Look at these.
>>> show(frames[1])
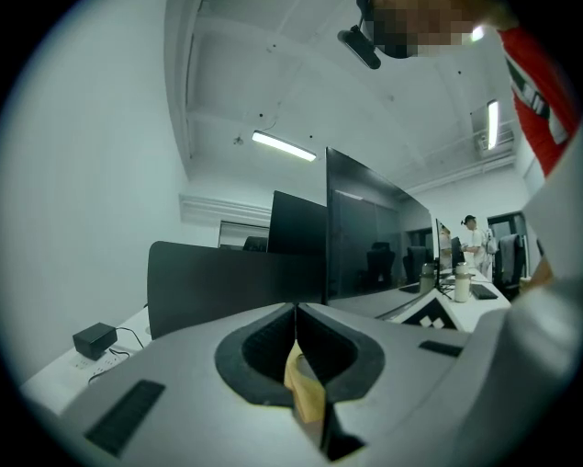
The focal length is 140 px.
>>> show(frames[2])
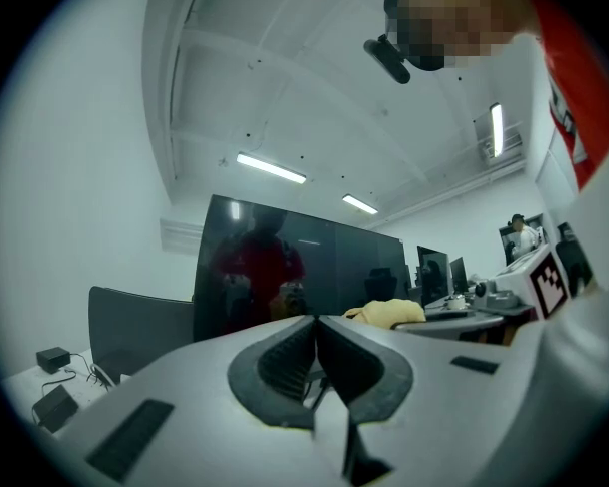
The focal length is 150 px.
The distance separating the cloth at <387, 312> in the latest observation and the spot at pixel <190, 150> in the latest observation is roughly 12.1 ft.
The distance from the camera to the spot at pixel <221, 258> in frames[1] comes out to 0.9 ft.
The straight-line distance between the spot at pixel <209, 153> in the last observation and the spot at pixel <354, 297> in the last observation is 11.3 ft.
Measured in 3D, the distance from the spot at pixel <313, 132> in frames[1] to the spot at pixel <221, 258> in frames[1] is 10.1 ft.
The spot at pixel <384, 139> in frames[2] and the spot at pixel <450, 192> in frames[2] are 7.2 ft apart.
